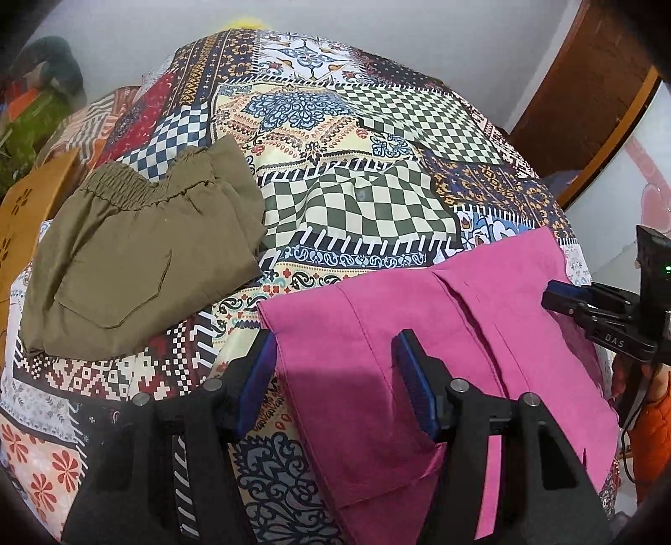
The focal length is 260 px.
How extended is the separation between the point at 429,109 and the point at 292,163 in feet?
0.960

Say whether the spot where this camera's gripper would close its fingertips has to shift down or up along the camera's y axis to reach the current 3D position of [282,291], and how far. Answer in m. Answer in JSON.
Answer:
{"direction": "up", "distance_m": 0.024}

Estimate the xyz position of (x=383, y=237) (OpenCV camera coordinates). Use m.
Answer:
(0.035, -0.024, 0.188)

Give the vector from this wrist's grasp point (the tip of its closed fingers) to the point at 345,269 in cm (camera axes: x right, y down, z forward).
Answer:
(0.6, -3.5, 3.1)

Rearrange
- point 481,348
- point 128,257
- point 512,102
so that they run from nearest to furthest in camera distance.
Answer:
point 481,348 < point 128,257 < point 512,102

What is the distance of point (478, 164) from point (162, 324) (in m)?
0.419

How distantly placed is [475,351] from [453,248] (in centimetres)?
10.0

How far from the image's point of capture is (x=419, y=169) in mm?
228

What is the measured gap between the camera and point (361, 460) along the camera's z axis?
0.087 m

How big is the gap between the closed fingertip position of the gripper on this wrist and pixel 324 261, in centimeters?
4.8

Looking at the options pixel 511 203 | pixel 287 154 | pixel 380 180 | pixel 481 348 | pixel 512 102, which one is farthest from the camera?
pixel 512 102

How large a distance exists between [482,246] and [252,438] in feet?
0.693

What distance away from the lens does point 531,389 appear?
0.112 meters

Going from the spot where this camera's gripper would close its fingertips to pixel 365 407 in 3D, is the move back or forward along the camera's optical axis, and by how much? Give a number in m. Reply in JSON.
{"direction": "back", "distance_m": 0.032}

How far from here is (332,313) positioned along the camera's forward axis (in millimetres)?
120

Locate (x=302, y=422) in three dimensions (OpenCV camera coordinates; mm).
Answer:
(-14, 65, 95)

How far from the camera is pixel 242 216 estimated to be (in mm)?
161

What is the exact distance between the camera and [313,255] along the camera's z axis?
0.153 meters

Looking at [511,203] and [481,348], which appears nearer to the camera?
[481,348]

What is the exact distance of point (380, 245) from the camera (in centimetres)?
18.4

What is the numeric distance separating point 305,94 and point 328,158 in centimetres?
12.1

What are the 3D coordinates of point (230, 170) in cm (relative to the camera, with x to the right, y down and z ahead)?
(-10.0, -9.4, 21.7)

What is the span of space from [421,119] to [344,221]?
29.9 cm

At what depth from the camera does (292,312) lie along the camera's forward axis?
11.7cm

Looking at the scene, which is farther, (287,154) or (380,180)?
(287,154)

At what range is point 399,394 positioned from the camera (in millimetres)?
102

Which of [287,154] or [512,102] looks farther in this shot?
[512,102]
